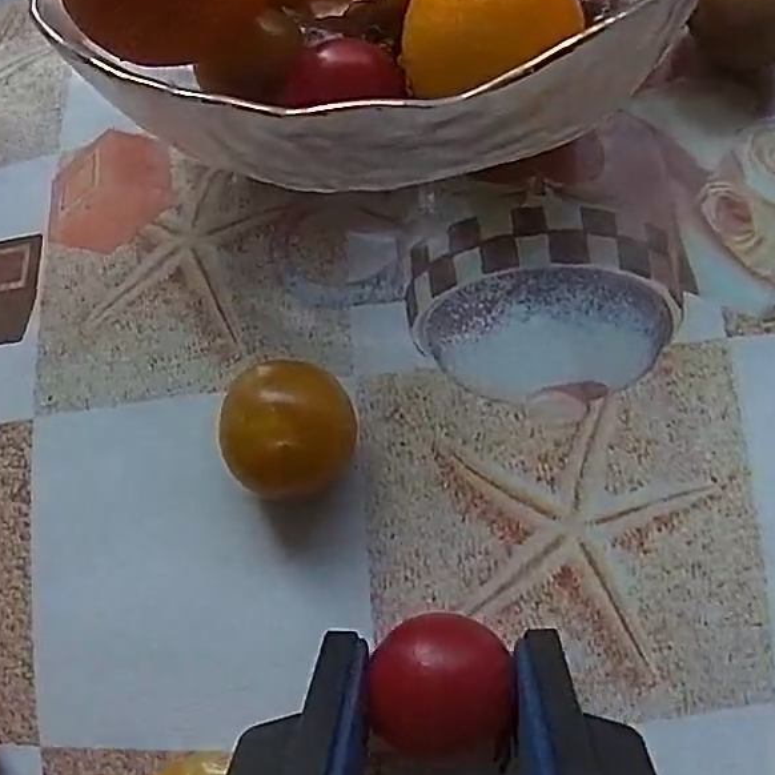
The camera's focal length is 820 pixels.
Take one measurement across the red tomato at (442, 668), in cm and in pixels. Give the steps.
Physical size ≈ 2.2 cm
Endpoints: (442, 611), (442, 759)
Size in the image = 759 − 611 = 148 px
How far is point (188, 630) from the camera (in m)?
0.136
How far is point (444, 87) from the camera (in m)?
0.126
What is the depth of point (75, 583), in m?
0.140
